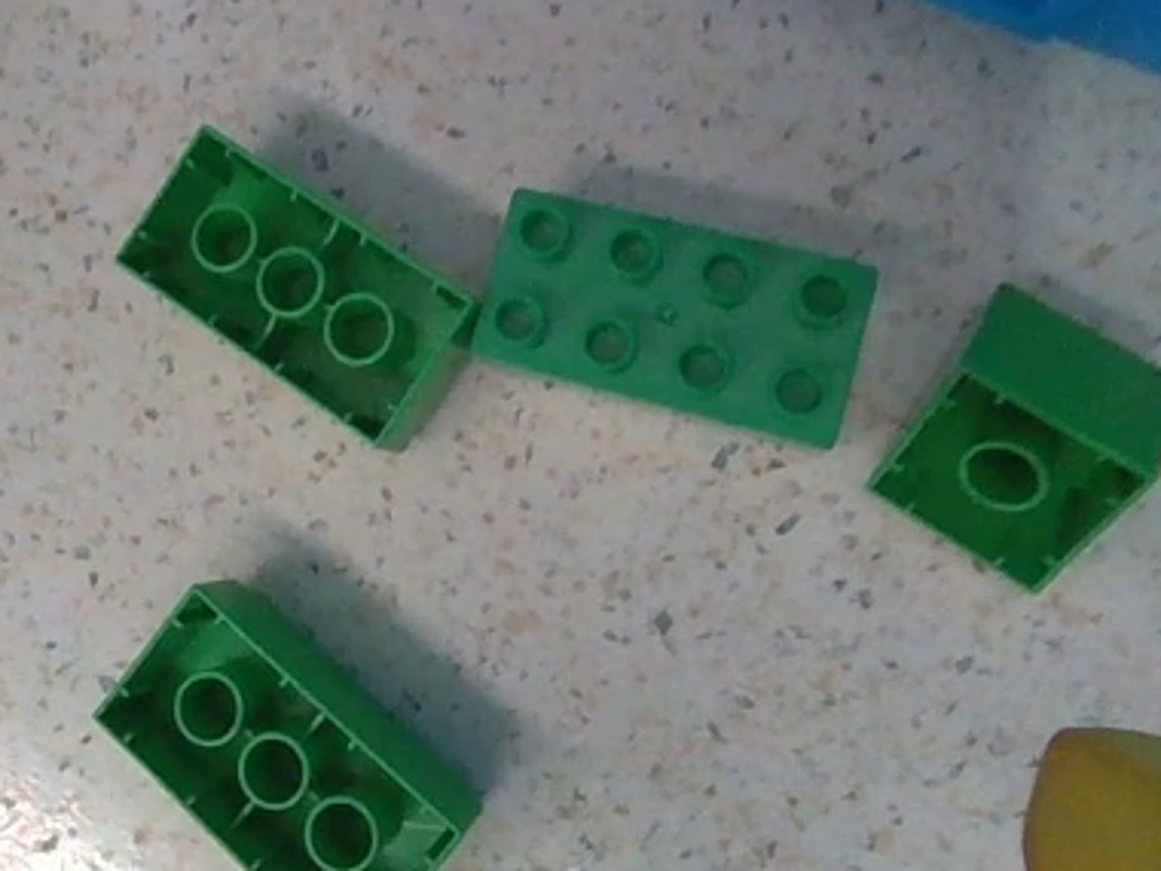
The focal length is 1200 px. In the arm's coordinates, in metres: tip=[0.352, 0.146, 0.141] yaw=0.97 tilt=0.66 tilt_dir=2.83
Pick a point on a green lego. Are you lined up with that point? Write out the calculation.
Green lego: pixel (319, 790)
Spot straight below the gripper: (585, 658)
Offset right in the image ≈ -0.045 m
Offset up in the image ≈ -0.022 m
Image right, in the arm's axes = (cos(yaw), sin(yaw)) = (cos(0.97), sin(0.97)) = (0.565, 0.825)
Image up, in the arm's axes = (-sin(yaw), cos(yaw)) = (-0.825, 0.565)
Move = offset right · image right + offset up · image up = -0.045 · (0.565, 0.825) + (-0.022) · (-0.825, 0.565) = (-0.007, -0.050) m
New position = tip + move = (0.352, 0.146) + (-0.007, -0.050) = (0.345, 0.096) m
Length of the move = √((-0.007)² + (-0.050)²) = 0.050 m
Lined up (within 0.02 m)? 0.050 ≥ 0.02, so no
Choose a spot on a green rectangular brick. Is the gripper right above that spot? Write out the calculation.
Green rectangular brick: pixel (258, 255)
Spot straight below the gripper: (585, 658)
Offset right in the image ≈ -0.057 m
Offset up in the image ≈ 0.074 m
Image right, in the arm's axes = (cos(yaw), sin(yaw)) = (cos(0.97), sin(0.97)) = (0.565, 0.825)
Image up, in the arm's axes = (-sin(yaw), cos(yaw)) = (-0.825, 0.565)
Move = offset right · image right + offset up · image up = -0.057 · (0.565, 0.825) + 0.074 · (-0.825, 0.565) = (-0.093, -0.005) m
New position = tip + move = (0.352, 0.146) + (-0.093, -0.005) = (0.259, 0.141) m
Length of the move = √((-0.093)² + (-0.005)²) = 0.093 m
Lined up (within 0.02 m)? 0.093 ≥ 0.02, so no
